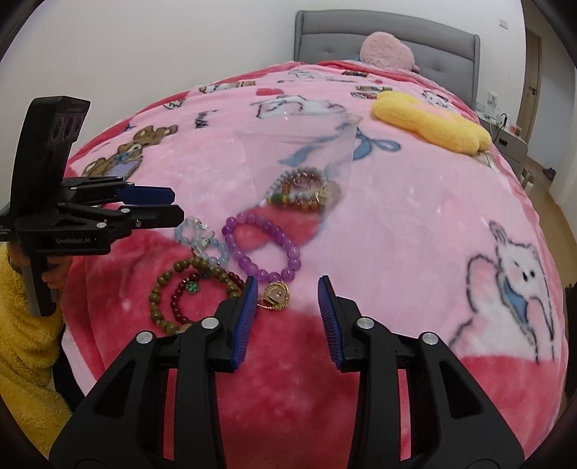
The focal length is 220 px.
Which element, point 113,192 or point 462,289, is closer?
point 462,289

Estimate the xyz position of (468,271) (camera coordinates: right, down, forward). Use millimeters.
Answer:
(151, 36, 136)

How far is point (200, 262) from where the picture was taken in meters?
0.152

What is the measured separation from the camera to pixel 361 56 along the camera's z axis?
46.24 inches

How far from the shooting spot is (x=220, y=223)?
19.5 cm

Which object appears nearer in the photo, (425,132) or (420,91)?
(425,132)

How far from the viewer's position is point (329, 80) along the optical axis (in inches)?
34.02

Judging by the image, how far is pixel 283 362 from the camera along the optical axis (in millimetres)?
110

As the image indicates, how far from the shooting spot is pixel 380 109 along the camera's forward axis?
402 millimetres

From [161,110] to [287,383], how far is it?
0.776 m

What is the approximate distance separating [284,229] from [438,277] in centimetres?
13.2

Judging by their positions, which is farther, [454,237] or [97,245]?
[454,237]

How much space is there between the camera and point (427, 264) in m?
0.146

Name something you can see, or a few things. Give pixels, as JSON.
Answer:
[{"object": "clear bag", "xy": [299, 158]}]

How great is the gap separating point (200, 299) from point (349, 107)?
52.6 cm

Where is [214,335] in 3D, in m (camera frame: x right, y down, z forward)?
(-0.026, 0.038, 0.069)

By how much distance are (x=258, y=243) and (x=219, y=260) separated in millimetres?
34

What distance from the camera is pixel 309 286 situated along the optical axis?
0.146 metres
